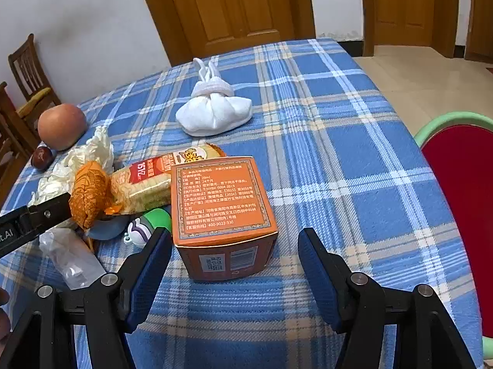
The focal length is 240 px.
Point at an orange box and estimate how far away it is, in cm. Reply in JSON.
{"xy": [223, 225], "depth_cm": 9.7}
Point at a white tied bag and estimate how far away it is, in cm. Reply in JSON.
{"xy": [213, 110], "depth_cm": 19.9}
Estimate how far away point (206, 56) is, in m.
1.645
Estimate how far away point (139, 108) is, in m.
0.291
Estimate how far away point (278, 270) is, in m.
0.123
